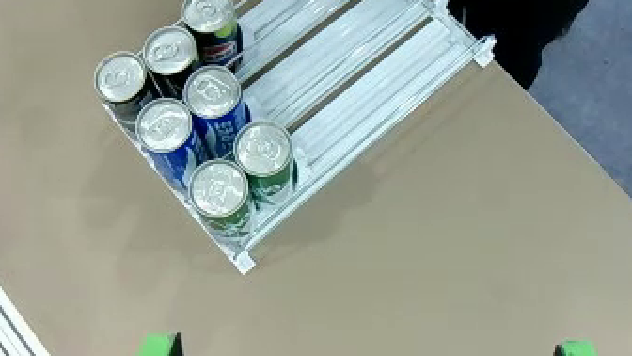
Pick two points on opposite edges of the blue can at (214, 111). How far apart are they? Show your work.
Physical size ≈ 4.5 cm
Edges: (194, 120), (241, 100)
Apparent size = sqrt((241 - 194)^2 + (120 - 100)^2) = 51 px
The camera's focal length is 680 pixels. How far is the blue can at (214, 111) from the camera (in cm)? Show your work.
Distance = focal length * physical size / apparent size = 680 * 4.5 / 51 = 60.0 cm
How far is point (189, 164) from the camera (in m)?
0.63
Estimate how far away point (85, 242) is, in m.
0.69
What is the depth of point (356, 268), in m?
0.70
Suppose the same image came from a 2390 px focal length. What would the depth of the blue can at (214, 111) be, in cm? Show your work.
Distance = focal length * physical size / apparent size = 2390 * 4.5 / 51 = 210.9 cm
